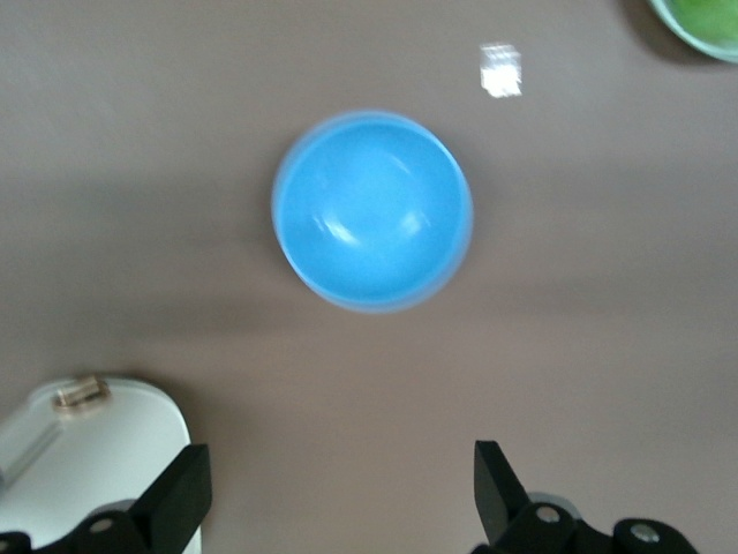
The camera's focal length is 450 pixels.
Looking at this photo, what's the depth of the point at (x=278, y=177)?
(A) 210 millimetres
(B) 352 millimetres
(B)
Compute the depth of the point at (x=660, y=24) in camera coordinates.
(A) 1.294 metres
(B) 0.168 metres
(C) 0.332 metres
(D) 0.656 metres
(C)
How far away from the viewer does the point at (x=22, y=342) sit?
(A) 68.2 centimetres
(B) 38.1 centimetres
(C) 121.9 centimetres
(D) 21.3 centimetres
(B)
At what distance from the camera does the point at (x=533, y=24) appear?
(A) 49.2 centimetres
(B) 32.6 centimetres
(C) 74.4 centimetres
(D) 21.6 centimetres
(B)
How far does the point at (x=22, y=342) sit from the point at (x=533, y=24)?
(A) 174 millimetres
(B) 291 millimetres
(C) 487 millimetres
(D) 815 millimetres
(C)
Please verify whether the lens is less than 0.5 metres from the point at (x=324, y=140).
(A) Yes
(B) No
(A)
